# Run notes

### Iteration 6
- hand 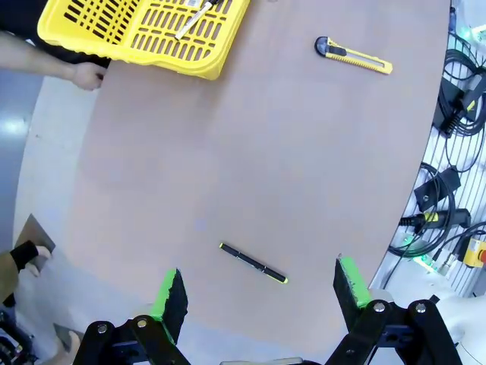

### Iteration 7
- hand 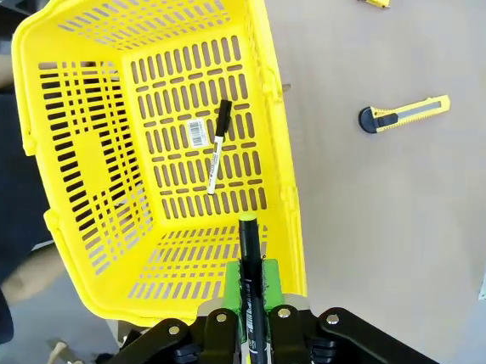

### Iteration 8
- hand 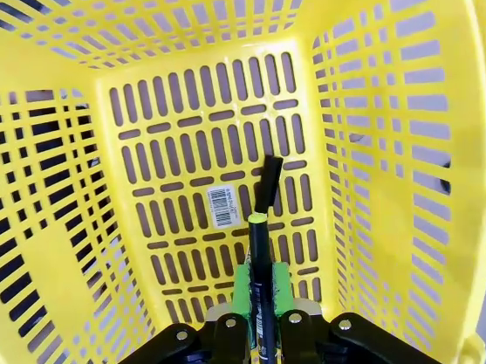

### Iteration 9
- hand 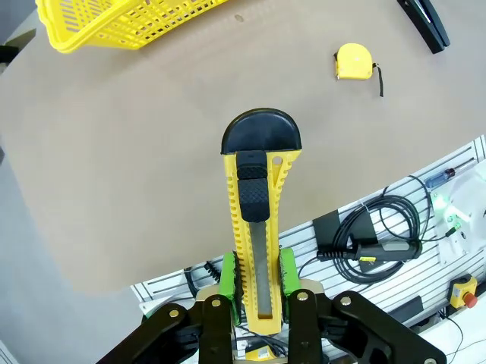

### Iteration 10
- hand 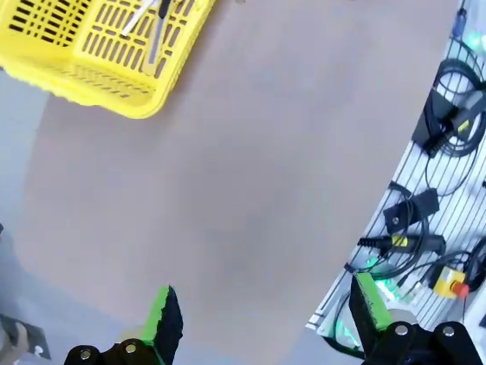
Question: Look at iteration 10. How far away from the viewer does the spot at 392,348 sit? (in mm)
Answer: around 80 mm

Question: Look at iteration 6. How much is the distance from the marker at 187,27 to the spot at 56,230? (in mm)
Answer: around 1546 mm

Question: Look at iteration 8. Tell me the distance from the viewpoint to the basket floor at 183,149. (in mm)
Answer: around 270 mm

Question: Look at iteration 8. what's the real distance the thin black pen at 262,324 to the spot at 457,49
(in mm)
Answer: around 141 mm

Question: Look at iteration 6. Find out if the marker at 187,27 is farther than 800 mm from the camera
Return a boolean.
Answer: false

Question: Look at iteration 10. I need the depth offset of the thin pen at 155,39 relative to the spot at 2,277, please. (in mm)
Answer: around -1014 mm

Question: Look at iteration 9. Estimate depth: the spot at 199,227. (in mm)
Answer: around 474 mm

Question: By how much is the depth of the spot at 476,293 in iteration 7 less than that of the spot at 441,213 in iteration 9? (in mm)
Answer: 103 mm

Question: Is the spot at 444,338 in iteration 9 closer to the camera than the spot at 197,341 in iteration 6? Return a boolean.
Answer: true

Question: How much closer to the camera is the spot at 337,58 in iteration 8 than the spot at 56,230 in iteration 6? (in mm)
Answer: 1203 mm

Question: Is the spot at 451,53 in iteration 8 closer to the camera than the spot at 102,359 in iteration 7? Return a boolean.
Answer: true

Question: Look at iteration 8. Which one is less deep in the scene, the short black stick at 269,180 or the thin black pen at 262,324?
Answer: the thin black pen

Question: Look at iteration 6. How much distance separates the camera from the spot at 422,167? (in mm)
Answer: around 543 mm

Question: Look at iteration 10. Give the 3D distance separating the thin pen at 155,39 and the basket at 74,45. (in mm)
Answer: around 141 mm

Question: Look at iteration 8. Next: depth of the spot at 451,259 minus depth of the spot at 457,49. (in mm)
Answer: around 28 mm

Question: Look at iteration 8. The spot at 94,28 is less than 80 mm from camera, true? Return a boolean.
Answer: false

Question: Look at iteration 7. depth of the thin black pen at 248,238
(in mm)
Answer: around 137 mm

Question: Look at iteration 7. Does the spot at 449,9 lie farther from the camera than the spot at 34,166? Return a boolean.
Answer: false

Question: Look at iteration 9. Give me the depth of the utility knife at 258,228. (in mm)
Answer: around 129 mm

